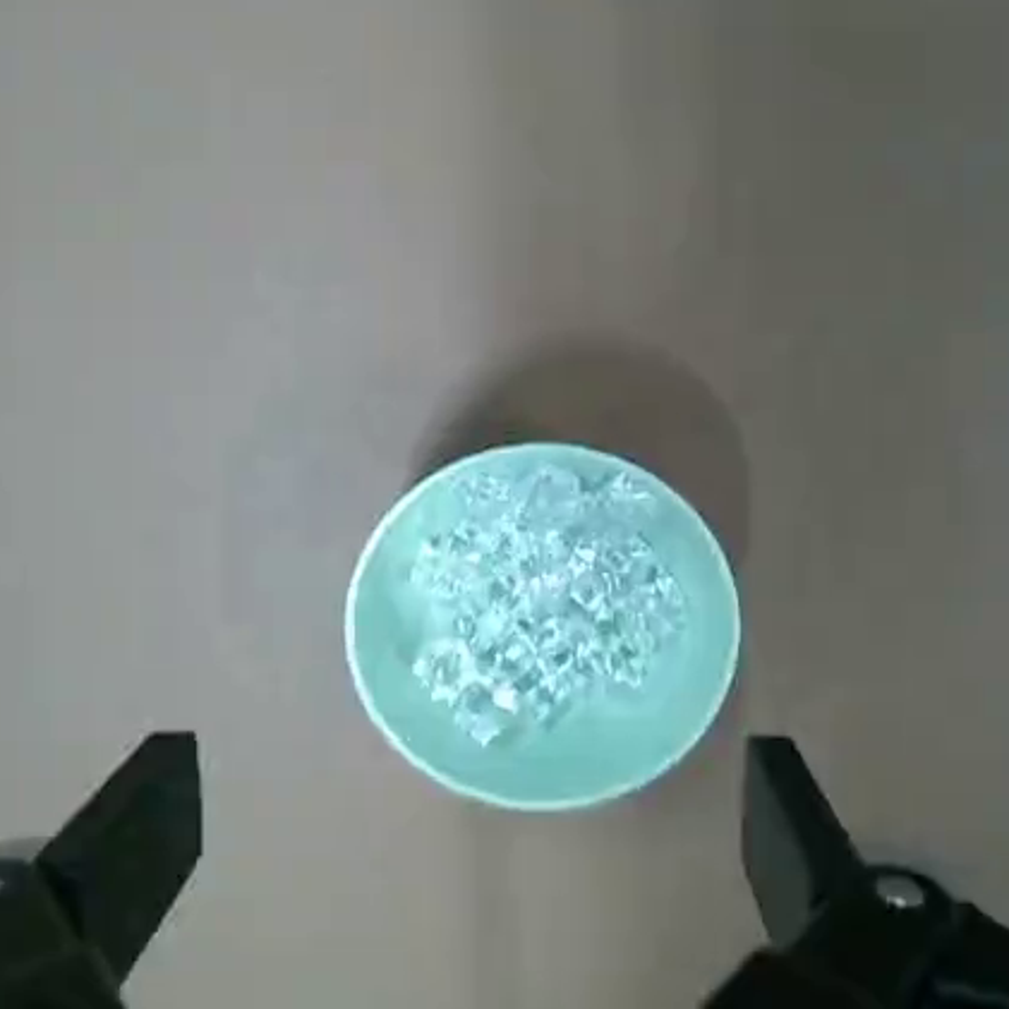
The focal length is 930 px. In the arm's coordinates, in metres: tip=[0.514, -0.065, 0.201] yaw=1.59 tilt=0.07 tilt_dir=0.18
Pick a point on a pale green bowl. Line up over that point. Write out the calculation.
Pale green bowl: at (614, 744)
Spot straight below the gripper: (506, 487)
Error right in the picture ≈ 0.039 m
Error up in the picture ≈ -0.097 m
Picture right, in the arm's axes = (cos(yaw), sin(yaw)) = (cos(1.59), sin(1.59)) = (-0.019, 1.000)
Picture up, in the arm's axes = (-sin(yaw), cos(yaw)) = (-1.000, -0.019)
Move = error right · picture right + error up · picture up = 0.039 · (-0.019, 1.000) + (-0.097) · (-1.000, -0.019) = (0.096, 0.041) m
Goal = tip + move = (0.514, -0.065) + (0.096, 0.041) = (0.610, -0.024) m
Length of the move = √(0.096² + 0.041²) = 0.104 m
Already lined up (within 0.02 m)? 0.104 ≥ 0.02, so no
